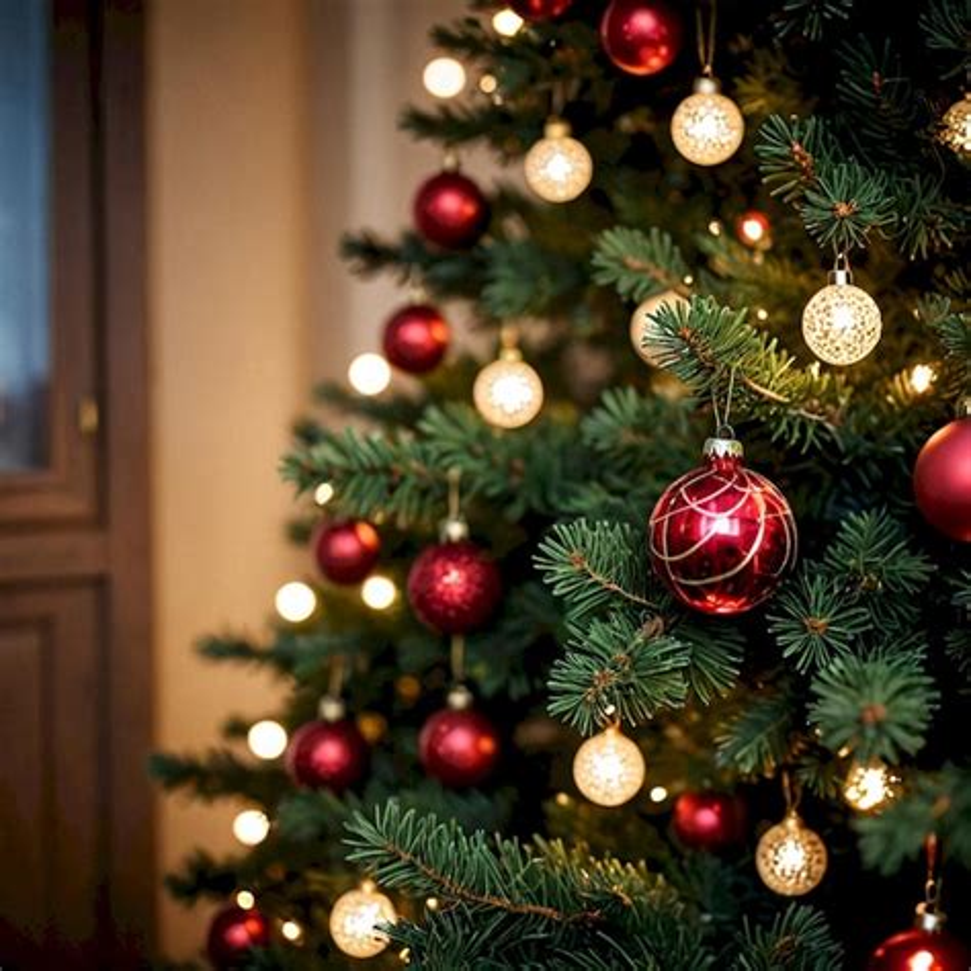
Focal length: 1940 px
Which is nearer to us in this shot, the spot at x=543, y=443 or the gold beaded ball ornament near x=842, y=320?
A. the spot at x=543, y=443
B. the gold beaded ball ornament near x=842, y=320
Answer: B. the gold beaded ball ornament near x=842, y=320
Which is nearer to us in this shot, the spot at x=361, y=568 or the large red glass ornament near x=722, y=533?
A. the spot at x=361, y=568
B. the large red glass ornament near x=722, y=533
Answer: B. the large red glass ornament near x=722, y=533
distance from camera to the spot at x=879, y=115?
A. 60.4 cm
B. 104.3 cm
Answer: B. 104.3 cm
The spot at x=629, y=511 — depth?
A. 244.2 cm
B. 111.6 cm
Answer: B. 111.6 cm
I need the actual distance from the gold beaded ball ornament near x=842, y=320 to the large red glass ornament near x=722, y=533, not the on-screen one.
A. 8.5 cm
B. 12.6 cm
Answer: B. 12.6 cm
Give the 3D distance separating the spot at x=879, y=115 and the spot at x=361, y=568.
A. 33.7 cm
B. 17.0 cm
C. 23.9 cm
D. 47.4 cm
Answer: D. 47.4 cm
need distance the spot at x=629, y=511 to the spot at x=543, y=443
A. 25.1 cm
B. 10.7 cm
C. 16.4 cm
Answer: C. 16.4 cm
